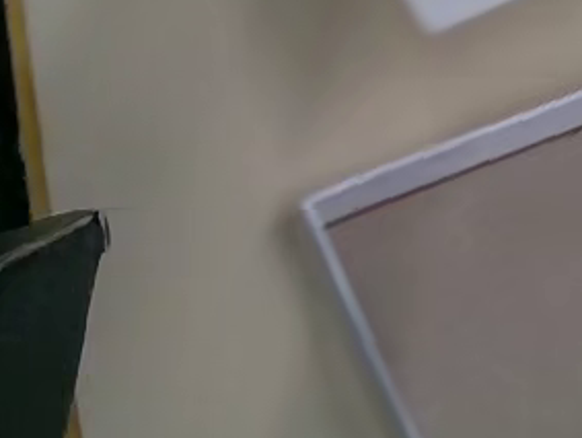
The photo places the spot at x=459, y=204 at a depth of 23.4 centimetres.
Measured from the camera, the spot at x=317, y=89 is 24.7 centimetres away.
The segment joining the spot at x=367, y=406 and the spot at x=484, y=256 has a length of 5.4 centimetres.
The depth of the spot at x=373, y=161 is 23.9 centimetres.
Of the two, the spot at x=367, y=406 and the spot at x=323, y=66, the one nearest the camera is the spot at x=367, y=406.
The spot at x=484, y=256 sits 22.9 centimetres from the camera.
